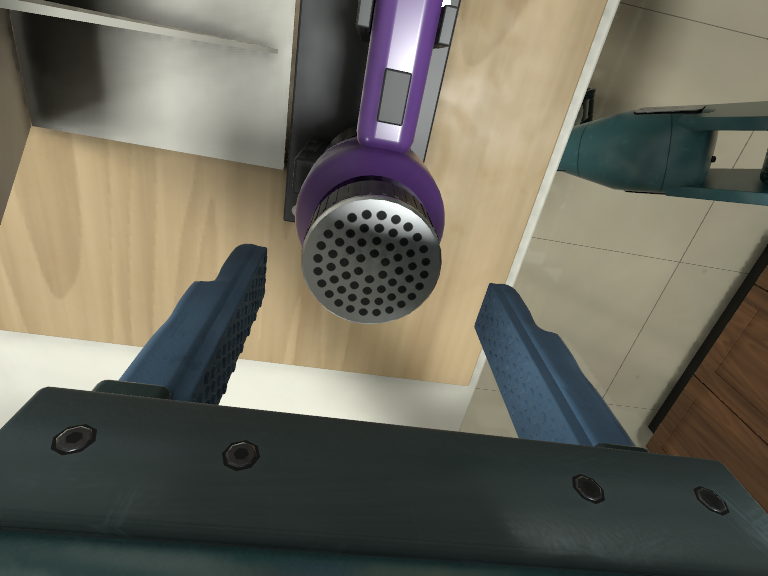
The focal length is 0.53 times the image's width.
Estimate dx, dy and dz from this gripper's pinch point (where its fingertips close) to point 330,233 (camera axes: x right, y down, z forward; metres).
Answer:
(-0.018, -0.022, 0.012)

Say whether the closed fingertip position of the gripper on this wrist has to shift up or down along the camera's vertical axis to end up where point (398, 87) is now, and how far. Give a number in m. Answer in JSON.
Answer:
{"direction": "up", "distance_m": 0.088}

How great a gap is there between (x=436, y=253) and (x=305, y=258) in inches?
2.09

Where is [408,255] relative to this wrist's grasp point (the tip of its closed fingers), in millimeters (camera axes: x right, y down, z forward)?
(12, -13, 18)

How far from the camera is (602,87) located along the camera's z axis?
1.074 metres

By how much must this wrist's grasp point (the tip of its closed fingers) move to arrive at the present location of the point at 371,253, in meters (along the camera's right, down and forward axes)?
(-0.003, -0.014, 0.017)

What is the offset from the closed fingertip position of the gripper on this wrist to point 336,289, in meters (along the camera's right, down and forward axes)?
(-0.018, 0.000, 0.024)

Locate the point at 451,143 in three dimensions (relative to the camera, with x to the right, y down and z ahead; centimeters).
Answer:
(5.5, -11.8, 34.2)

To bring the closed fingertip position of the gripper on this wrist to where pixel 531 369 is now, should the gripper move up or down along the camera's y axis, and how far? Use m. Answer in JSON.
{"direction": "down", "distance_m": 0.022}

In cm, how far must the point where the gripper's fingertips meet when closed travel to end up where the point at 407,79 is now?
9.6

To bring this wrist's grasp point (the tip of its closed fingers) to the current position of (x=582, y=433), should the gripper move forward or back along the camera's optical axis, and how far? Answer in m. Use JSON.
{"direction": "back", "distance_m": 0.061}

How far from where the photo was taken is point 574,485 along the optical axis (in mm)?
62

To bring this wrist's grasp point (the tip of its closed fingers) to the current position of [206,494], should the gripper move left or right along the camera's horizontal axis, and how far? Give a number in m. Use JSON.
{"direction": "left", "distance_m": 0.019}

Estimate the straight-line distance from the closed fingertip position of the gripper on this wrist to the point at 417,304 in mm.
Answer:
34

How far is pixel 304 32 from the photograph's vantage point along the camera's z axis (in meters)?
0.297

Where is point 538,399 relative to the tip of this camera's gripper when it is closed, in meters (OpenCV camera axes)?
(0.042, 0.028, -0.047)

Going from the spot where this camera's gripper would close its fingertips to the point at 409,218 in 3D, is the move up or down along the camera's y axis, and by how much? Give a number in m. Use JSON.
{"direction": "up", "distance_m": 0.027}

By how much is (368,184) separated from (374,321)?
59 mm

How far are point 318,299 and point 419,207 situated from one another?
5.7 centimetres

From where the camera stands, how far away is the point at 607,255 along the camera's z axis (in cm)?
130.1
